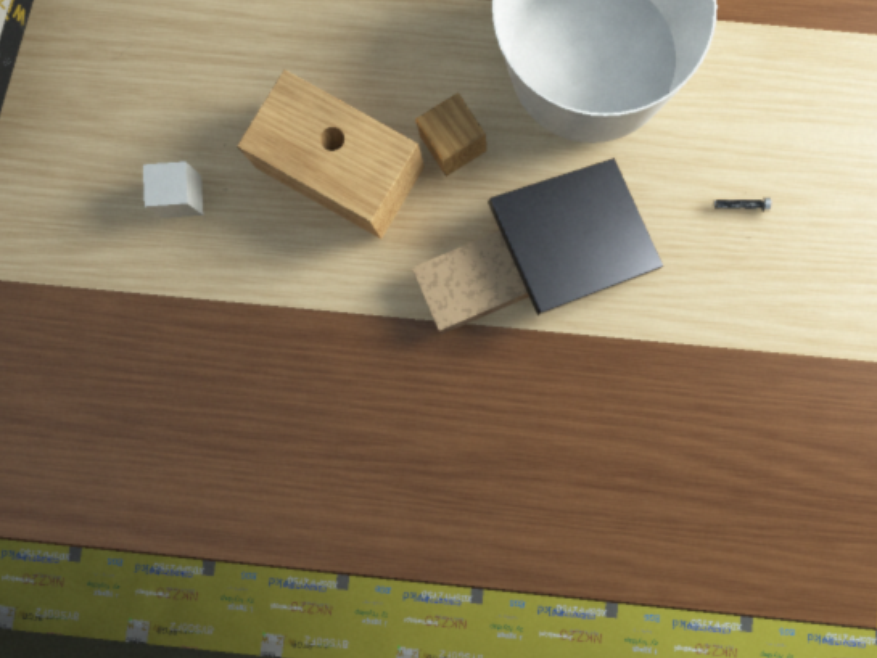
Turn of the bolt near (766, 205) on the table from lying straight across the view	1°
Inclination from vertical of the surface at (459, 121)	90°
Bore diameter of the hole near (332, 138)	1.5 centimetres
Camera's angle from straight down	9°
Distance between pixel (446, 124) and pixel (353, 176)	6.4 centimetres
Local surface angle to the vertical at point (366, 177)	90°
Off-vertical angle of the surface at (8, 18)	0°
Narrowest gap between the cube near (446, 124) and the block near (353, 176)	0.8 centimetres
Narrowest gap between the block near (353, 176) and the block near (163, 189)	3.5 centimetres
